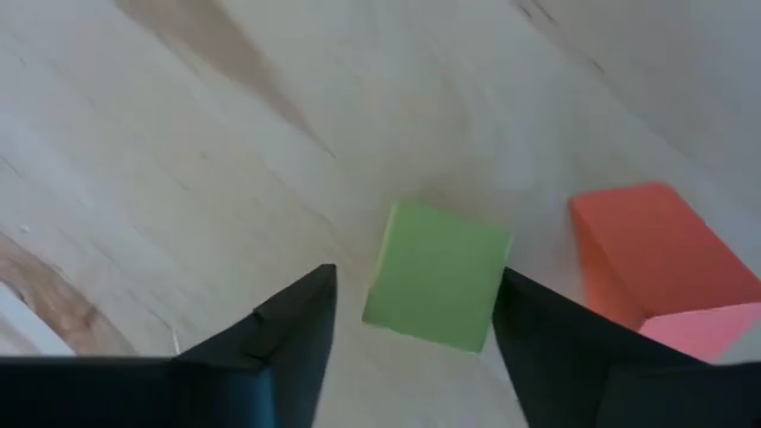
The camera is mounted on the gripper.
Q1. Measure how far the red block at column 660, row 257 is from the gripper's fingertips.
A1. approximately 2.5 inches

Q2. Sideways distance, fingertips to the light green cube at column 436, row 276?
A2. 0.1 inches right

